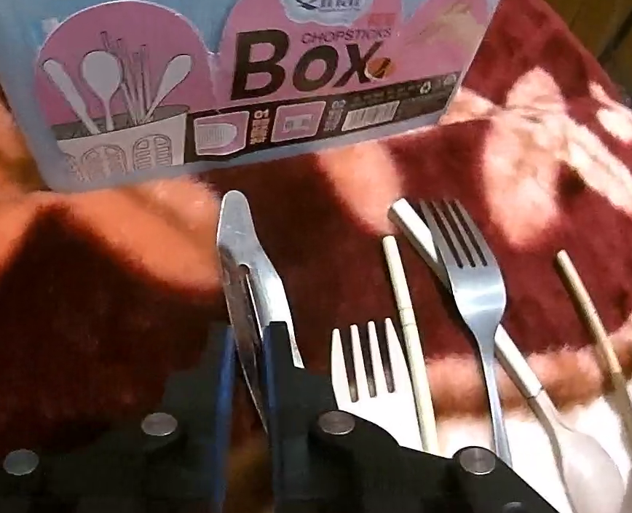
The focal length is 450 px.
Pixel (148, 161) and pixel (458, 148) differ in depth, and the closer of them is pixel (148, 161).
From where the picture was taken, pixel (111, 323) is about 12.3 centimetres away.
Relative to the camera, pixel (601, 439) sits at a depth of 14.7 centimetres.
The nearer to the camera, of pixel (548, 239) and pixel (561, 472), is pixel (561, 472).
